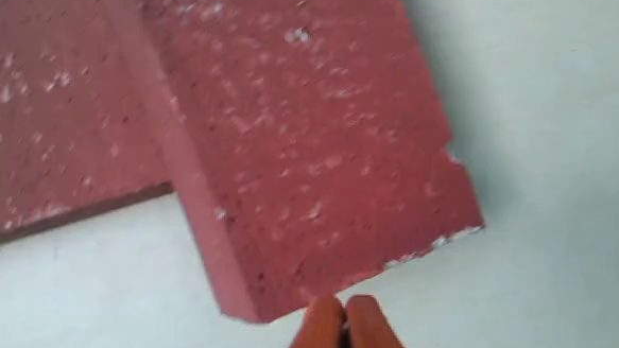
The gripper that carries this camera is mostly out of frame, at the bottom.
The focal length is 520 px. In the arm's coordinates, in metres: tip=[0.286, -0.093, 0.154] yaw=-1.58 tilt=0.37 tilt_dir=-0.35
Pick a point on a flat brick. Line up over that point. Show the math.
Flat brick: at (58, 106)
Where the gripper would land: (315, 280)
Gap right in the image ≈ -0.107 m
Gap up in the image ≈ 0.069 m
Image right, in the arm's axes = (cos(yaw), sin(yaw)) = (cos(-1.58), sin(-1.58)) = (-0.009, -1.000)
Image up, in the arm's axes = (-sin(yaw), cos(yaw)) = (1.000, -0.009)
Move = gap right * image right + gap up * image up = -0.107 * (-0.009, -1.000) + 0.069 * (1.000, -0.009) = (0.070, 0.106) m
New position = tip + move = (0.286, -0.093) + (0.070, 0.106) = (0.356, 0.013) m
Distance to move = sqrt(0.070^2 + 0.106^2) = 0.127 m
Lined up already (within 0.02 m)? 0.127 >= 0.02, so no
